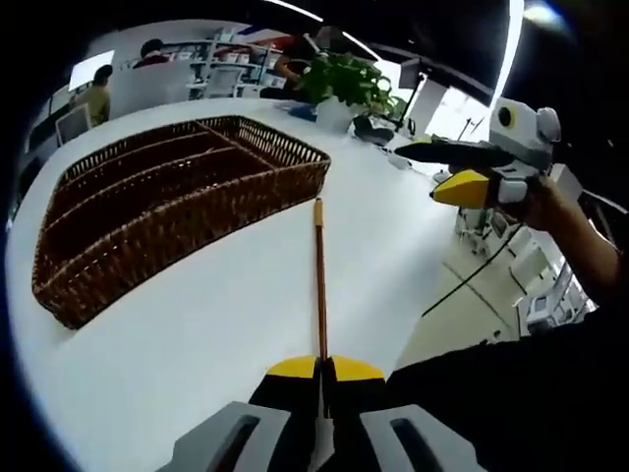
Prompt: what depth is the slim utensil at x=319, y=280 at
Response: 17.3 cm

Prompt: Depth reading at the spot at pixel x=365, y=192?
Response: 34.1 cm

Prompt: What's the z-distance of the brown wicker tray at x=167, y=197 from the camera?
Response: 17.1 cm

Prompt: Depth of the white worktop at x=197, y=324 from the viewer?
Response: 12.0 cm

Prompt: How far would I have to move to get from the white worktop at x=197, y=324 to the slim utensil at x=319, y=280 in a straight line?
Response: 10.5 cm

Prompt: which is deeper the spot at pixel x=351, y=89 or the spot at pixel x=246, y=204
Response: the spot at pixel x=351, y=89

Prompt: How far away from the viewer does the spot at pixel x=374, y=147 sit?
Response: 63.7 cm

